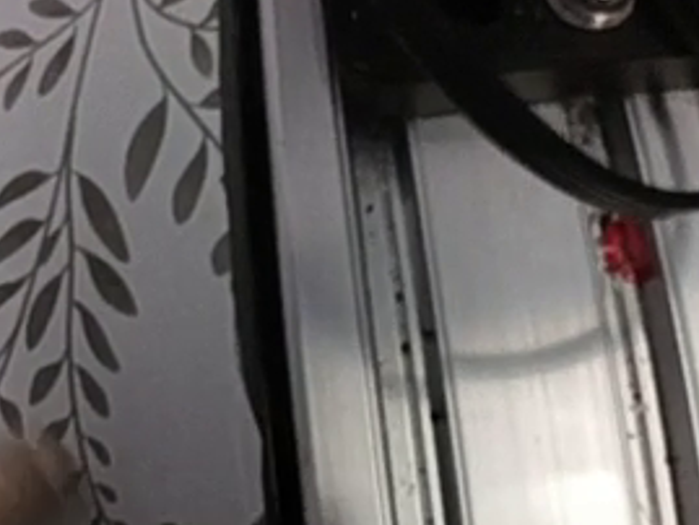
<question>Which has more distance from the camera: the point at [24, 107] or the point at [531, 406]?</question>
<answer>point at [24, 107]</answer>
<question>How far away from the viewer does the point at [281, 359] sit? I need it in centimetres. Digits only.</question>
<answer>10.9</answer>
<question>How far do you reckon the point at [281, 359] is from the point at [154, 81]? I need it in centimetres. Digits only.</question>
<answer>4.5</answer>
<question>What's the depth of the point at [175, 250] in this frame? I need it in centimetres. Digits only.</question>
<answer>11.5</answer>
<question>At what distance from the camera does the point at [539, 191] appear? I need it in centimetres. Digits only.</question>
<answer>11.2</answer>
<question>I'd like to know the distance between the point at [492, 307] and the point at [539, 191]. I need it in centimetres. Digits only.</question>
<answer>1.7</answer>
<question>How far away does the point at [492, 307] sit from the point where this was shot? I need it in centimetres. Digits only.</question>
<answer>10.8</answer>
<question>Is the point at [154, 81] less than 20 centimetres out from the lens? Reply YES or NO.</question>
<answer>YES.</answer>
